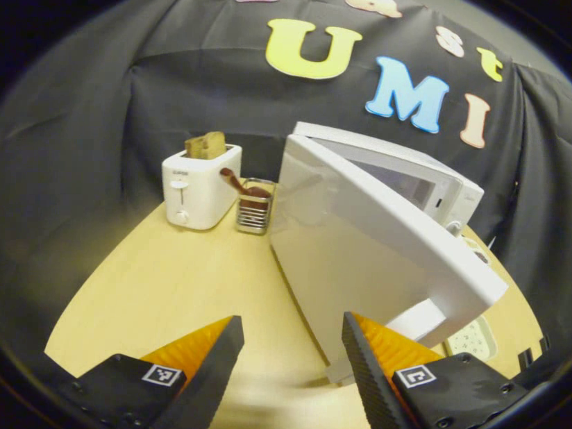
**Question:** i need the depth for the white toaster at 200,184
A: 28.2 cm
B: 42.6 cm
**Answer:** B

**Question:** i need the depth for pixel 127,146
A: 69.0 cm
B: 291.3 cm
C: 141.8 cm
**Answer:** A

**Question:** i need the depth for pixel 454,352
A: 23.7 cm
B: 5.0 cm
C: 51.7 cm
D: 10.9 cm
**Answer:** A

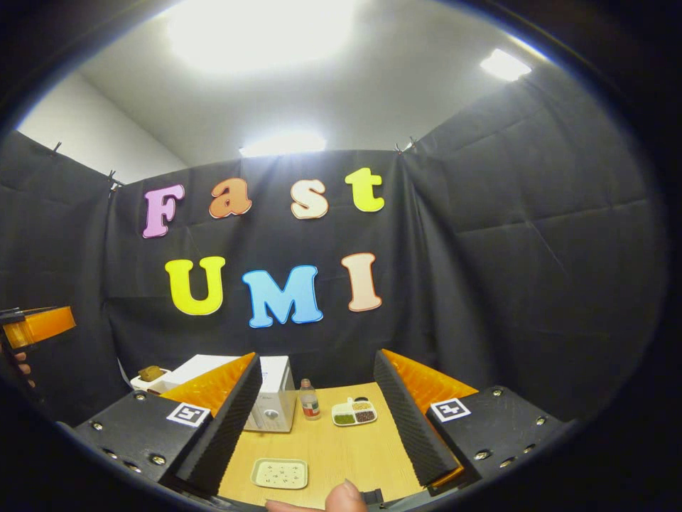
**Question:** i need the depth for the small bottle at 307,400
A: 59.0 cm
B: 174.9 cm
C: 101.6 cm
**Answer:** A

**Question:** i need the depth for pixel 381,338
A: 95.7 cm
B: 362.4 cm
C: 186.3 cm
D: 705.1 cm
**Answer:** A

**Question:** i need the depth for pixel 187,272
A: 422.0 cm
B: 92.0 cm
C: 254.0 cm
D: 152.9 cm
**Answer:** B

